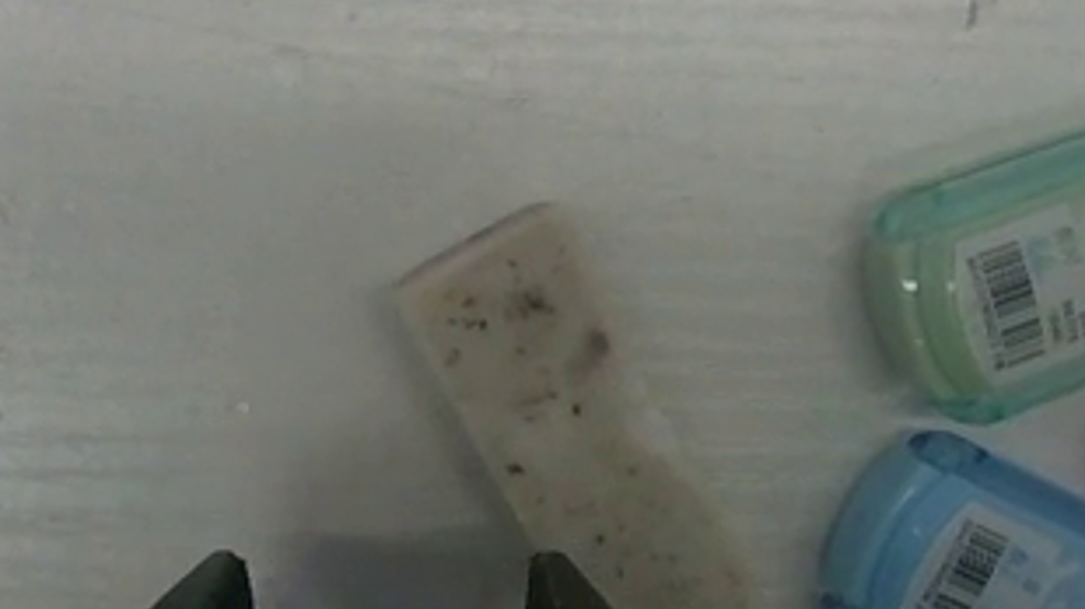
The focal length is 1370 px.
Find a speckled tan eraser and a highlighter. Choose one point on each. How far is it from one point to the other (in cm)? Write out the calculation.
Speckled tan eraser: at (512, 334), depth ≈ 14.7 cm
Highlighter: at (971, 572), depth ≈ 15.0 cm
Gap in the image plane ≈ 5.7 cm
Depth gap = 15.0 − 14.7 = 0.3 cm
Distance = √(gap in the image plane² + depth gap²) = √(5.7² + 0.3²) = 5.7 cm
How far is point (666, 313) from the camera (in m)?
0.16
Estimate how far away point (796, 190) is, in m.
0.15
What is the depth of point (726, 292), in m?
0.16
